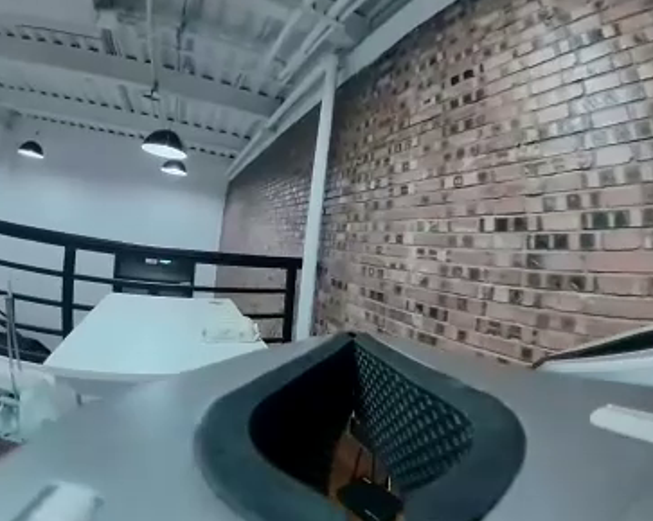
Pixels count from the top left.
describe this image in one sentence An indoor space with a brick wall, a white table by a black railing, hanging lamps, and a dark rounded shape with a mesh-like inner side in the foreground.
What's the z-distance of the point at (394, 61) from the camera? I need it in m. Around 1.33 m
Depth estimate for the table @ (146, 340), please. I need it in m. Around 0.80 m
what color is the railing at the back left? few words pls Black
Range to the point at (146, 67)? I need it in m. Around 2.43 m
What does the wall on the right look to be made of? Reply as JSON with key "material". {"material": "brick"}
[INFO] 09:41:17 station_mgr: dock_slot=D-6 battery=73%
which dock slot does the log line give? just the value D-6
